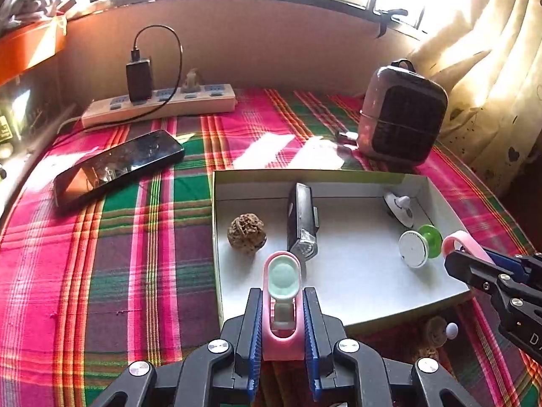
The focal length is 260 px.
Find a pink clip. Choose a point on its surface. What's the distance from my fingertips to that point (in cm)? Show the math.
Where the fingertips would meet: pixel (280, 297), depth ≈ 13.1 cm
Pink clip: pixel (284, 343), depth ≈ 9.6 cm
Ahead = object depth − fingertip depth = 9.6 − 13.1 = -3.5 cm
Right of the fingertips ≈ 0.2 cm
Down from the fingertips ≈ 1.0 cm
Distance = √(ahead² + right² + down²) = √((-3.5)² + 0.2² + 1.0²) = 3.6 cm
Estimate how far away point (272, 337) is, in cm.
9.6
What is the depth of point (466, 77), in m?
0.46
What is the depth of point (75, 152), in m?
0.26
